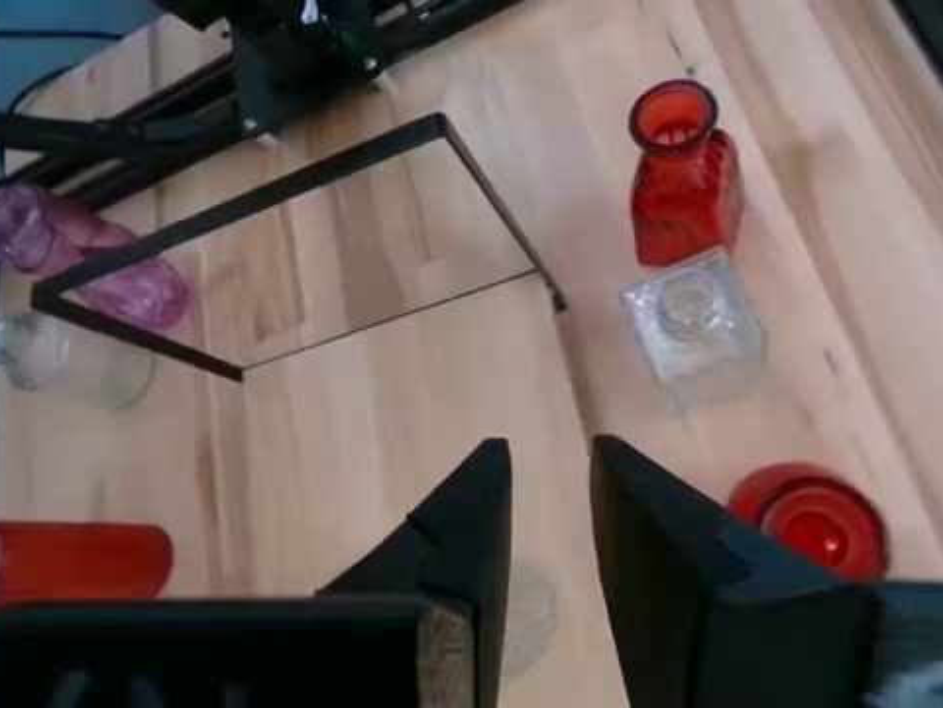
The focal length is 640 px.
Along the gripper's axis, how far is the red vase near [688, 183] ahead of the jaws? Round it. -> 8 inches
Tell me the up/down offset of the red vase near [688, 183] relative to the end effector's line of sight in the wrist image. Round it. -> Up by 1 inch
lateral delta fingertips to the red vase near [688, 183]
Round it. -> Right by 3 inches
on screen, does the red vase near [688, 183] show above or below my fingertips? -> Above
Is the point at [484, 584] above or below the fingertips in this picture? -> Below
